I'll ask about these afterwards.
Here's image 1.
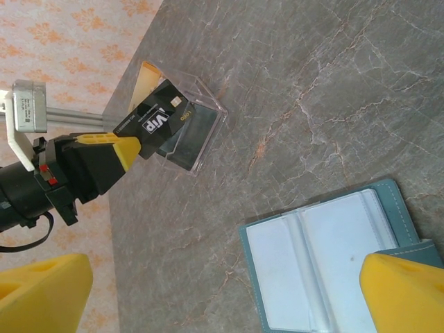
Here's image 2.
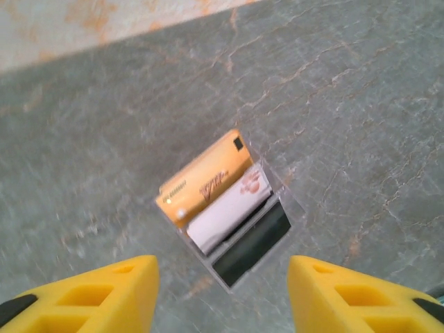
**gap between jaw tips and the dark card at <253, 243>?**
155mm.

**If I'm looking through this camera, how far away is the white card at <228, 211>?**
245mm.

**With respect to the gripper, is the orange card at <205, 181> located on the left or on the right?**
Left.

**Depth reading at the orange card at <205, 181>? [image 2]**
242mm.

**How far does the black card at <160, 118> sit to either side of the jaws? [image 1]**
75mm left.

